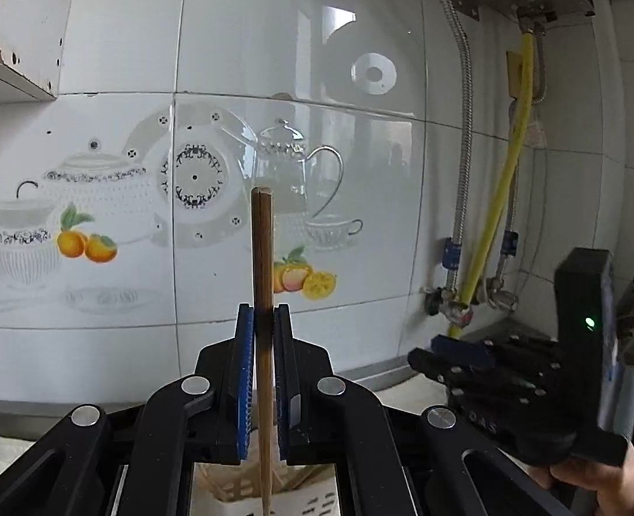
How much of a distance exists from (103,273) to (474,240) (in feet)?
1.800

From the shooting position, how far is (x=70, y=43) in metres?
0.241

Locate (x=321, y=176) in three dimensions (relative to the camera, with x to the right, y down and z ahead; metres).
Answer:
(0.006, -0.094, 0.407)

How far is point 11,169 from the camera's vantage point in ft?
0.814

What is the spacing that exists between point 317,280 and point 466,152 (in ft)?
0.868

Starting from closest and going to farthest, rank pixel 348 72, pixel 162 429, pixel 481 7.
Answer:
pixel 162 429 → pixel 348 72 → pixel 481 7

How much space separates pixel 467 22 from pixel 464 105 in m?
0.188

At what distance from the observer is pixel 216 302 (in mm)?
391

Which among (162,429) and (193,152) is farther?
(193,152)

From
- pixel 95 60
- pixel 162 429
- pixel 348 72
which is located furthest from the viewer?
pixel 348 72

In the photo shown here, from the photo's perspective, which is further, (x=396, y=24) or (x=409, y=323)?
(x=409, y=323)

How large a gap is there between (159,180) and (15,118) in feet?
0.564

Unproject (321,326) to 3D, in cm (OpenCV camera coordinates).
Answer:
(0.8, 9.0, 46.8)

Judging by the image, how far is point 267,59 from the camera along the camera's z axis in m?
0.341

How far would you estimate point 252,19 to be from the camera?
31.9cm

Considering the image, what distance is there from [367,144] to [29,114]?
386mm

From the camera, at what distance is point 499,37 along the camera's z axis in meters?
0.499

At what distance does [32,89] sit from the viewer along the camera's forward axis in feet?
0.644

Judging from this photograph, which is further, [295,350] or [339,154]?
[339,154]

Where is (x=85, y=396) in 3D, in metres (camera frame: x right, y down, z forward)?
(-0.273, 0.178, 0.346)

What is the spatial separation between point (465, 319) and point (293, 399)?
475mm

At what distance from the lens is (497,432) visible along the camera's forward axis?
0.161m

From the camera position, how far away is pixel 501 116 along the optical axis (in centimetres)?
53.7
